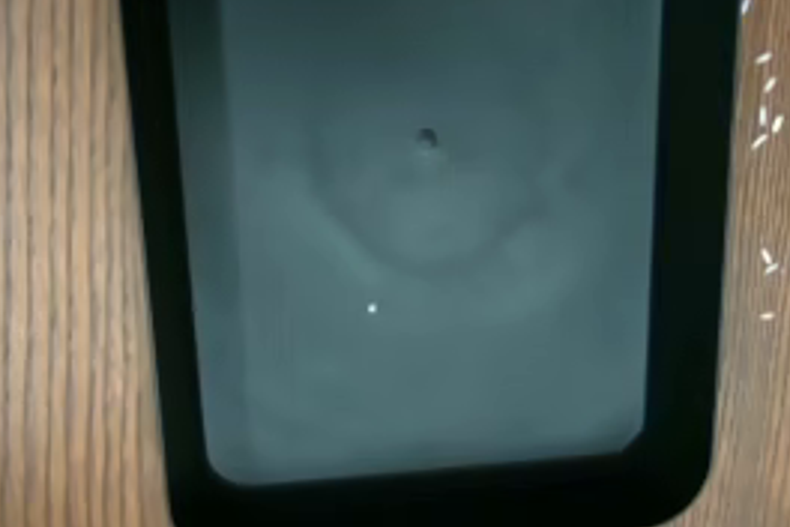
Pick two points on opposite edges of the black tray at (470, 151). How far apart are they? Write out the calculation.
Actual size ≈ 20.7 cm
Edge pixels: (136, 151), (728, 151)
Size in pixels = 728 - 136 = 592 px
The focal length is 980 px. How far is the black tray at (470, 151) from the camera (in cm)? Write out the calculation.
Depth = focal length × actual size / size in pixels = 980 × 20.7 / 592 = 34.3 cm
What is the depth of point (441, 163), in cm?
33.8
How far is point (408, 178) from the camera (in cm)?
33.7
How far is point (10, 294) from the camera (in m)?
0.326
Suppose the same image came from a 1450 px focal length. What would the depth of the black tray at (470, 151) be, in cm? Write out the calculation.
Depth = focal length × actual size / size in pixels = 1450 × 20.7 / 592 = 50.7 cm
